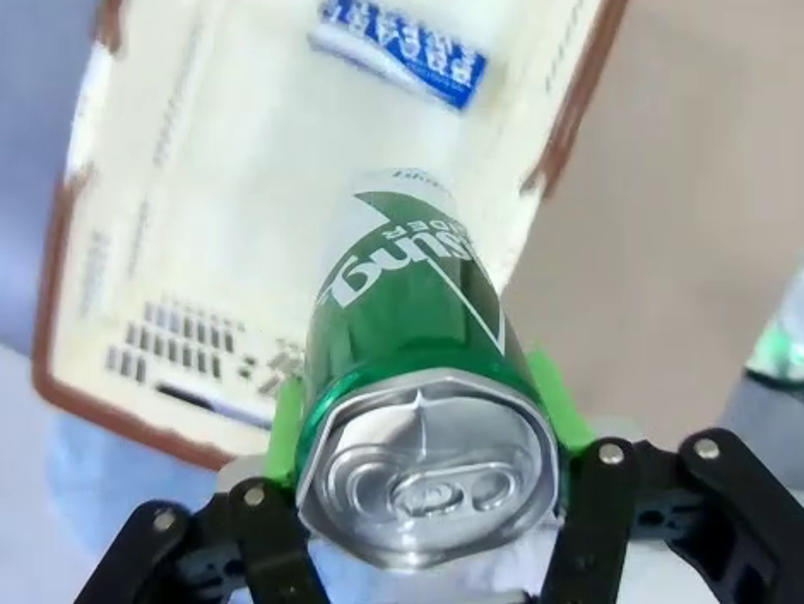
Prompt: Ignoring the half of the frame that the part of the Shopping basket at (127, 9) is in, which half remains to look at, right or left?
Response: right

Prompt: If the photo is cropped starting at the upper edge, would the blue can at (402, 48) be removed before the green can at (419, 351)?
Response: yes

Prompt: Subtracting the camera distance of the green can at (419, 351) from that of the blue can at (402, 48), is the result negative or positive?
Response: positive

Prompt: If the two were slid sideways, each keeping its distance from the camera, until they overlapped in the picture, which of the green can at (419, 351) or the blue can at (402, 48) would be on top?
Response: the green can

